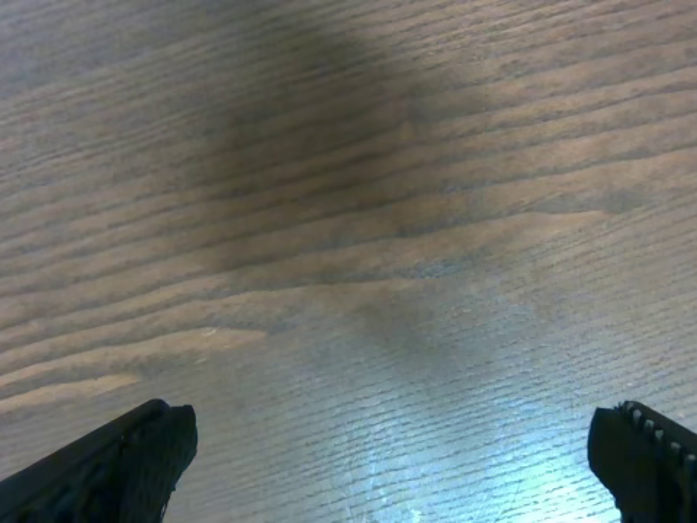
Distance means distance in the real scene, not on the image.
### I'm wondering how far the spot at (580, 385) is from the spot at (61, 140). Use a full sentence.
The distance separating the spot at (61, 140) and the spot at (580, 385) is roughly 0.262 m.

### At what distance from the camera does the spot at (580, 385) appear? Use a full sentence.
The spot at (580, 385) has a depth from the camera of 0.199 m.

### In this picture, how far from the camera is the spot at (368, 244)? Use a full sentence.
Relative to the camera, the spot at (368, 244) sits at a depth of 0.212 m.

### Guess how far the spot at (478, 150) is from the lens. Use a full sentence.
In camera coordinates, the spot at (478, 150) has a depth of 0.208 m.

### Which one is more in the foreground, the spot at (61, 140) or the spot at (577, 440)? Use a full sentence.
In the depth comparison of the spot at (61, 140) and the spot at (577, 440), the closer one is the spot at (577, 440).

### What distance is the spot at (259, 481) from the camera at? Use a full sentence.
Relative to the camera, the spot at (259, 481) sits at a depth of 0.215 m.

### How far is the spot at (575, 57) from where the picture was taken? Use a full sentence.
From the lens, the spot at (575, 57) is about 0.204 m away.

